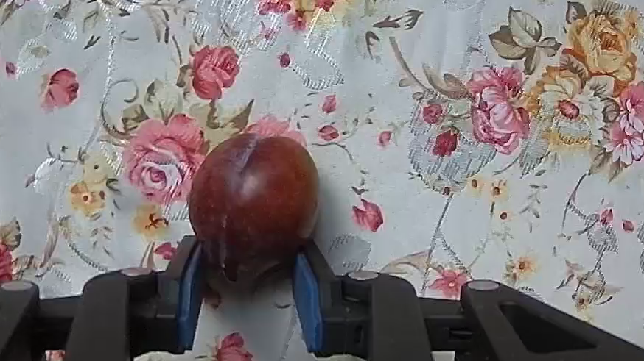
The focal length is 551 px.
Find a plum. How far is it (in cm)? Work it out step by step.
Pixel: (255, 196)
Edges: (194, 232), (317, 170)
Size in pixels = √((317 − 194)² + (232 − 170)²) = 138 px
True size ≈ 3.2 cm
Depth = focal length × true size ÷ size in pixels = 551 × 3.2 ÷ 138 = 12.8 cm
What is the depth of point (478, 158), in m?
0.153
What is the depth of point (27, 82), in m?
0.176
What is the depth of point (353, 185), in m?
0.159
